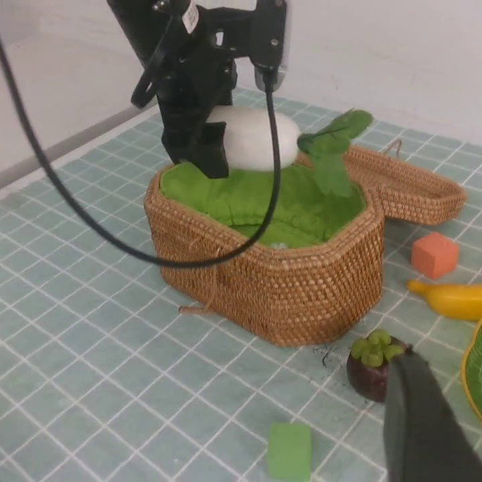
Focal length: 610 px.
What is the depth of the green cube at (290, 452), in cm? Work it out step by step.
True span ≈ 3.7 cm
Endpoints: (267, 452), (311, 452)
Span in the image = 311 − 267 = 44 px
Depth = focal length × true span ÷ span in the image = 610 × 3.7 ÷ 44 = 51.3 cm
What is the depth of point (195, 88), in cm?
47.9
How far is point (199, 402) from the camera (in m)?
0.598
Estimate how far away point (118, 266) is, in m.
0.788
